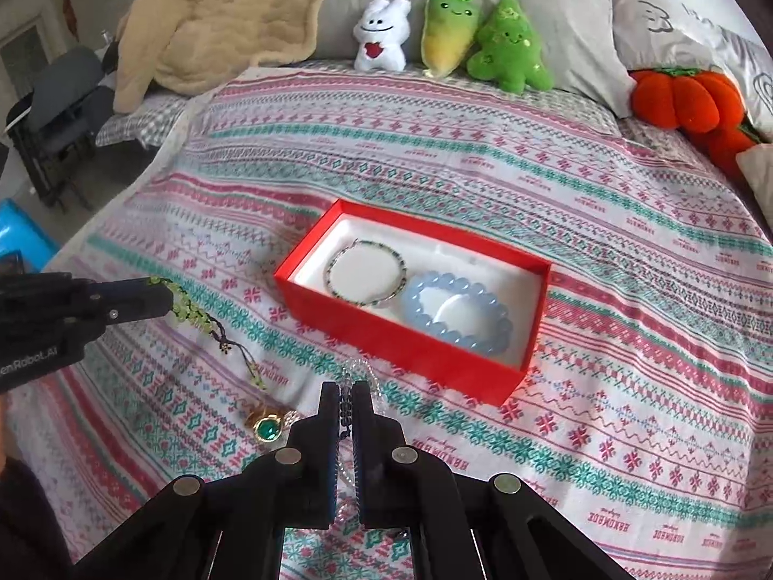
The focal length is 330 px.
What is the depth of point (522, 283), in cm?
20.7
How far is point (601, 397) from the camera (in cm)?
17.8
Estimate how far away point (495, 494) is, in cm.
6.2
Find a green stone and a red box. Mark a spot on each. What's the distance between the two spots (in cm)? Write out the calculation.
Green stone: at (268, 429), depth ≈ 20.6 cm
Red box: at (489, 381), depth ≈ 18.1 cm
Offset across the image ≈ 14.2 cm
Depth offset = 20.6 − 18.1 = 2.5 cm
Distance = √(offset across the image² + depth offset²) = √(14.2² + 2.5²) = 14.4 cm
